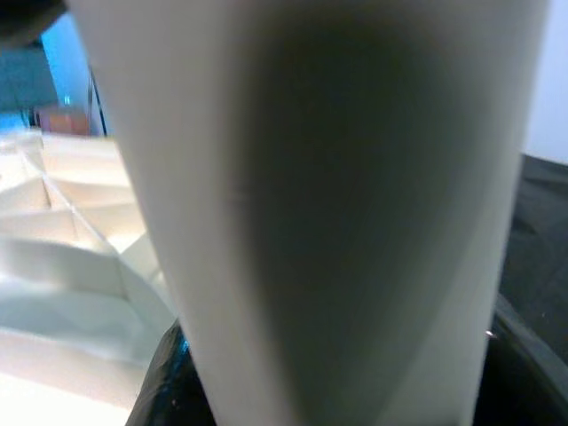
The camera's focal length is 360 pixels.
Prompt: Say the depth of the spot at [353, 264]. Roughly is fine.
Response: Looks like 2in.

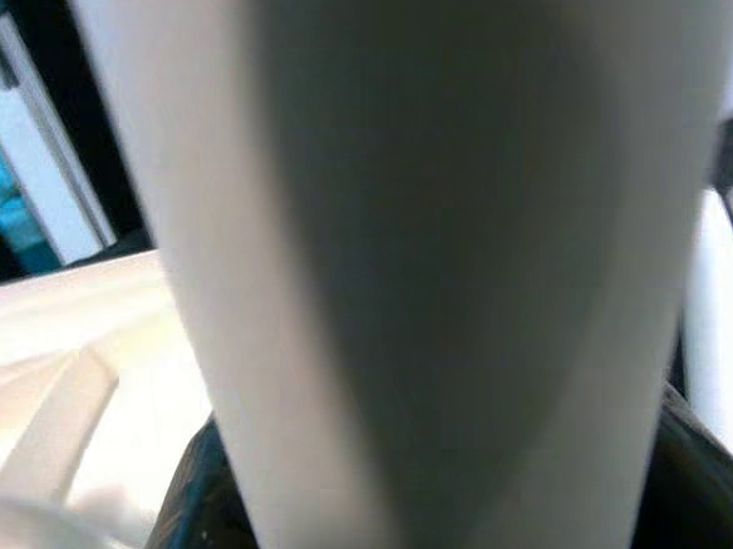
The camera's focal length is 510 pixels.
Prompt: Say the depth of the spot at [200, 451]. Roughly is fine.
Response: Looks like 3in.

